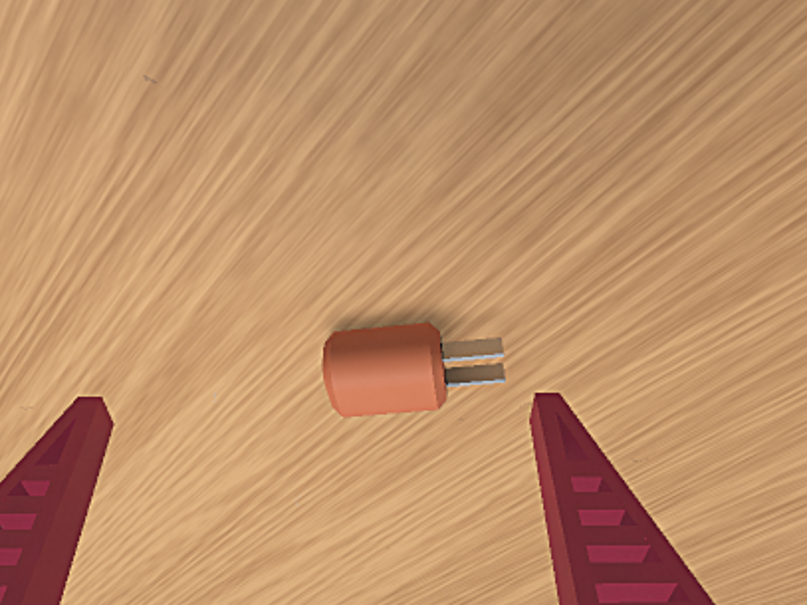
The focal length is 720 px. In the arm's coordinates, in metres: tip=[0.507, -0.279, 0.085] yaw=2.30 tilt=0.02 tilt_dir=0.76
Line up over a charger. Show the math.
Charger: at (401, 367)
Going straight down, the gripper lands at: (338, 159)
Gap right in the picture ≈ 0.016 m
Gap up in the picture ≈ -0.062 m
Picture right, in the arm's axes = (cos(yaw), sin(yaw)) = (cos(2.30), sin(2.30)) = (-0.666, 0.746)
Picture up, in the arm's axes = (-sin(yaw), cos(yaw)) = (-0.746, -0.666)
Move = gap right × picture right + gap up × picture up = 0.016 × (-0.666, 0.746) + (-0.062) × (-0.746, -0.666) = (0.036, 0.053) m
Goal = tip + move = (0.507, -0.279) + (0.036, 0.053) = (0.543, -0.226) m
Distance to move = √(0.036² + 0.053²) = 0.064 m
Lined up already (within 0.02 m)? 0.064 ≥ 0.02, so no
